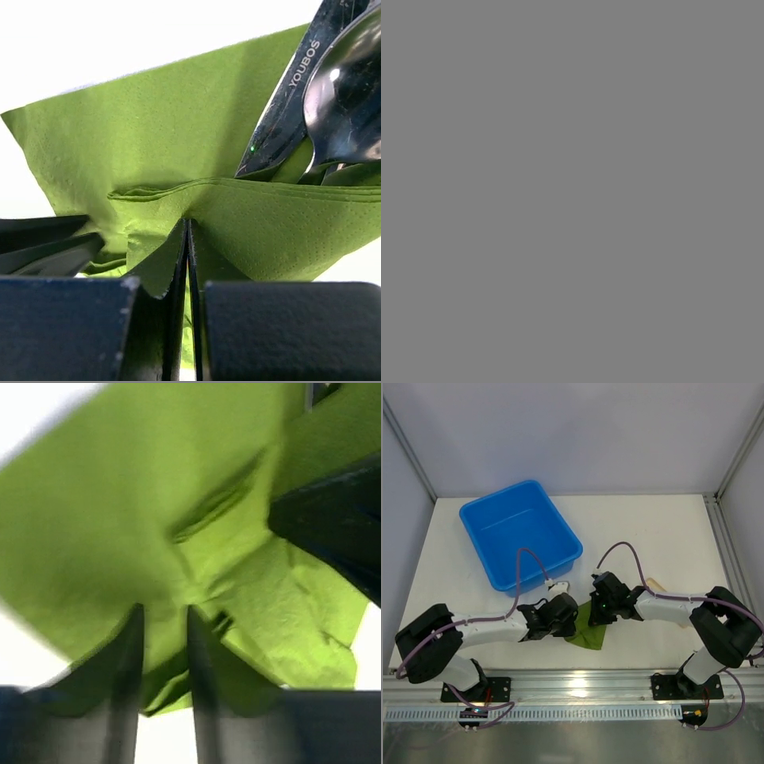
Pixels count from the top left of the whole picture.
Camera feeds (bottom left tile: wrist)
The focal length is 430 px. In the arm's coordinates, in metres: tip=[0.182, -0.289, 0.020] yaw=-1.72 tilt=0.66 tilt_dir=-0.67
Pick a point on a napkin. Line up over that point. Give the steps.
Napkin: pixel (150, 499)
Where the gripper would land: (155, 610)
Error right in the picture: about -0.002 m
Error up in the picture: about 0.041 m
Picture right, in the arm's axes = (cos(yaw), sin(yaw)) = (cos(-1.72), sin(-1.72)) = (-0.149, -0.989)
Picture up, in the arm's axes = (-sin(yaw), cos(yaw)) = (0.989, -0.149)
Move = error right * picture right + error up * picture up = -0.002 * (-0.149, -0.989) + 0.041 * (0.989, -0.149) = (0.041, -0.004) m
Target = tip + move = (0.182, -0.289) + (0.041, -0.004) = (0.223, -0.293) m
Length of the move = sqrt(0.041^2 + (-0.004)^2) = 0.041 m
Lined up before the move (within 0.02 m)? 0.041 >= 0.02, so no
